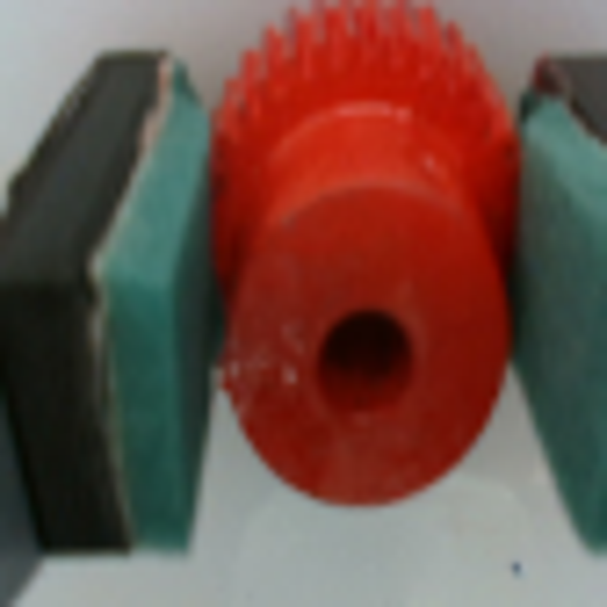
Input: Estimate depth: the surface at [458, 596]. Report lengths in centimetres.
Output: Depth: 26.8 centimetres.
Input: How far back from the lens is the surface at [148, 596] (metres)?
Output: I'd estimate 0.268 metres.
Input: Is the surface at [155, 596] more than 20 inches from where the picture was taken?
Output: no
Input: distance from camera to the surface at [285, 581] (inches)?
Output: The surface at [285, 581] sits about 10.5 inches away.
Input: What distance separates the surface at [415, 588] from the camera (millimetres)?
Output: Maybe 268 millimetres.
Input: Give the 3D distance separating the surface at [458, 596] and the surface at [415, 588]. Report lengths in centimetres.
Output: It comes to 2.5 centimetres.
